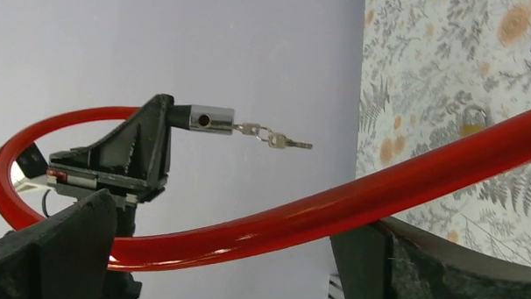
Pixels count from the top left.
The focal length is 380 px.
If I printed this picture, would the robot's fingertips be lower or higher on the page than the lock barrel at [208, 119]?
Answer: Lower
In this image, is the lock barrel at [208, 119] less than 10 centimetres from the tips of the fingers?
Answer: No
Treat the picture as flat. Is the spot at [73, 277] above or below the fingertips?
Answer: Below
